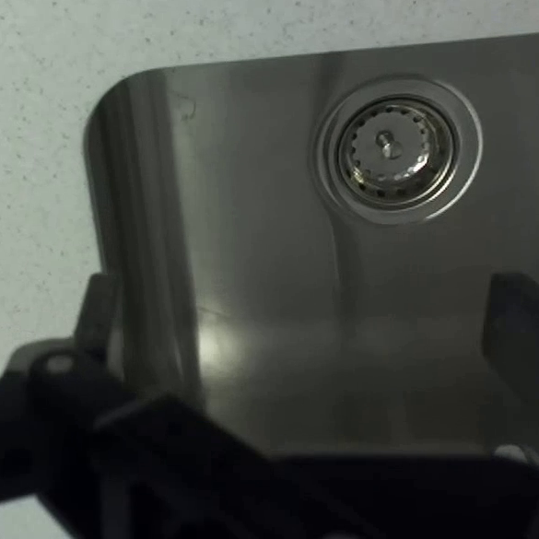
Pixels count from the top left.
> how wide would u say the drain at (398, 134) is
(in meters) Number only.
0.117
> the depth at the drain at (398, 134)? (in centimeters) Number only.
50.9
